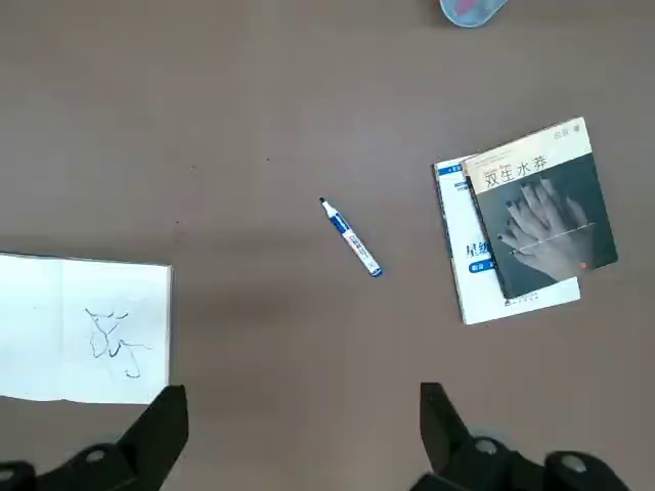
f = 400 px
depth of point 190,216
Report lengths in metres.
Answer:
Its depth is about 0.555 m.
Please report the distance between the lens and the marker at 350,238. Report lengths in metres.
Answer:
The depth is 0.555 m.
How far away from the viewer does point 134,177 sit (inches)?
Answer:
Estimated at 21.5 in.
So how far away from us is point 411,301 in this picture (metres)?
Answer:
Around 0.579 m.
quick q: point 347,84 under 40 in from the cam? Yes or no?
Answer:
yes
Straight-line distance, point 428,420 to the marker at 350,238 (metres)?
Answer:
About 0.434 m.
